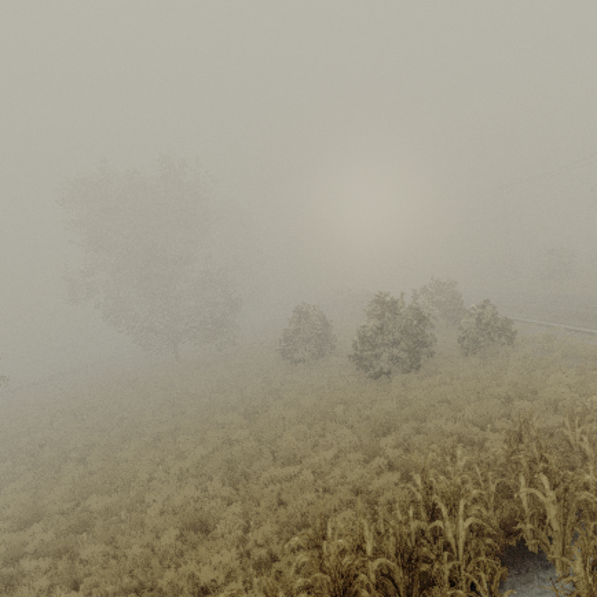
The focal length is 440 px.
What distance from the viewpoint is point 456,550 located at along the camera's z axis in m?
6.09

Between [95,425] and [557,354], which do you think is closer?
[557,354]

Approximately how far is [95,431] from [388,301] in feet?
48.7

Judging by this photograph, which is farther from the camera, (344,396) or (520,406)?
(344,396)

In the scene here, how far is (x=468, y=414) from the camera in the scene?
488 inches

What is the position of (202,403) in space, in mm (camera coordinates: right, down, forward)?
(-4603, 5250, 21571)

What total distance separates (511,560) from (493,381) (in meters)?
9.11

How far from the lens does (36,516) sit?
12403 mm

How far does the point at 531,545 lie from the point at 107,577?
7786 millimetres

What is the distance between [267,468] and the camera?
38.5 feet

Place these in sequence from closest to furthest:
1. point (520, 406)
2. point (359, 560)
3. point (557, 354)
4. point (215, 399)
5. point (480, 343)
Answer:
point (359, 560) < point (520, 406) < point (557, 354) < point (480, 343) < point (215, 399)

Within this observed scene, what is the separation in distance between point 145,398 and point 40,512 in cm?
1489

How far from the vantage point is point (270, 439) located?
14.3 metres

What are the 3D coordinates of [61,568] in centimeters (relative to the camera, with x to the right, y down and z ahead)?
(-470, 542, 873)

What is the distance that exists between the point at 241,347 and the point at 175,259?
11.9m

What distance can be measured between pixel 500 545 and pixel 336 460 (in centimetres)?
531

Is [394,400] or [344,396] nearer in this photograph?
[394,400]

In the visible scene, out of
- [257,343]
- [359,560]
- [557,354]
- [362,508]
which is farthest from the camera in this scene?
[257,343]
